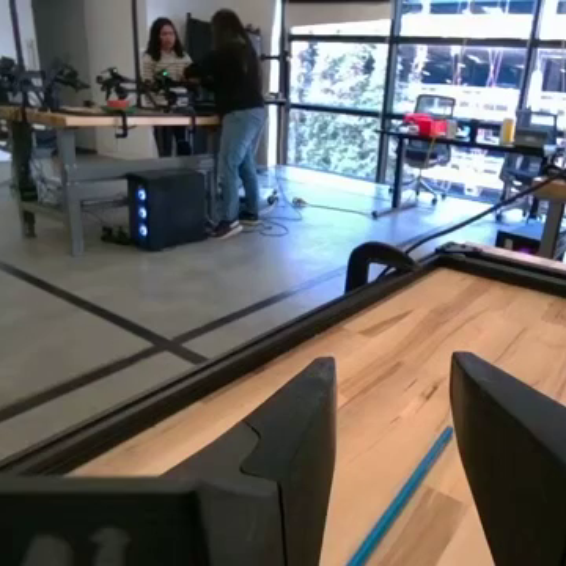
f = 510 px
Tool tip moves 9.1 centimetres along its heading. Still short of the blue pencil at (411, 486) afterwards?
Yes

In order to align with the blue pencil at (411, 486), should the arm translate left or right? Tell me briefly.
In this image, the blue pencil at (411, 486) sits on the gripper's right.

